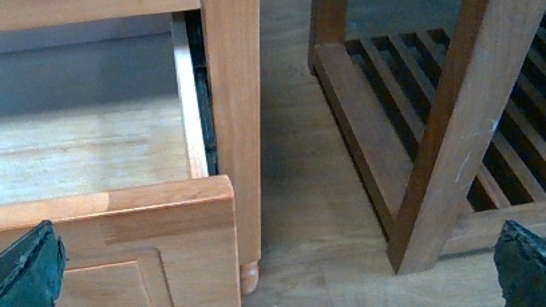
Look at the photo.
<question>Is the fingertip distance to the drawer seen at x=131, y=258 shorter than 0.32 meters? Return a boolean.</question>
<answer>true</answer>
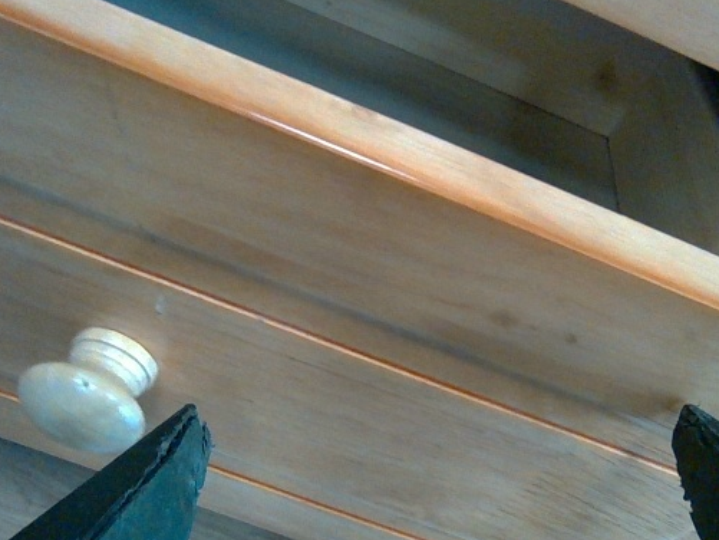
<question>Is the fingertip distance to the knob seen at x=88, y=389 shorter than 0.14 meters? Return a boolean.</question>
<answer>true</answer>
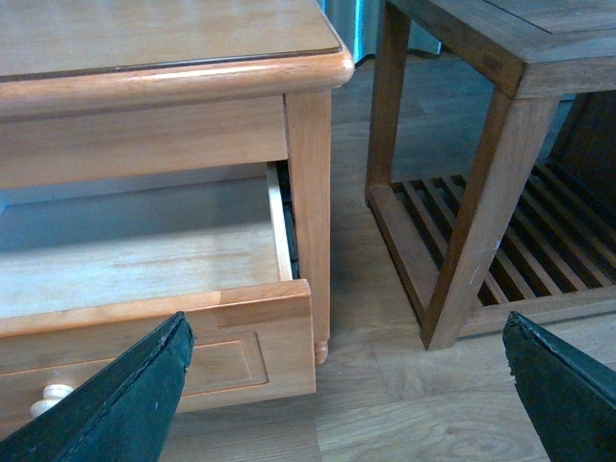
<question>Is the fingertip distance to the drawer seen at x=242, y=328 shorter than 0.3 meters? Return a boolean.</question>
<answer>true</answer>
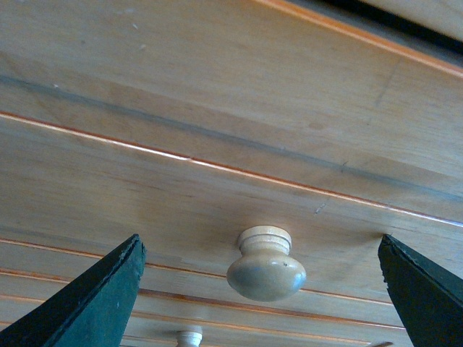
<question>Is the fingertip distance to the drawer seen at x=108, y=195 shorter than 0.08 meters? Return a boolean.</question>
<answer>true</answer>
